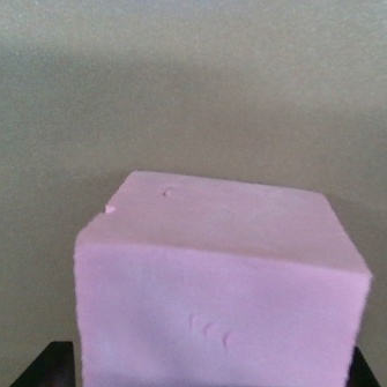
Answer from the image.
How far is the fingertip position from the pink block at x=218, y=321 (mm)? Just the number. 74
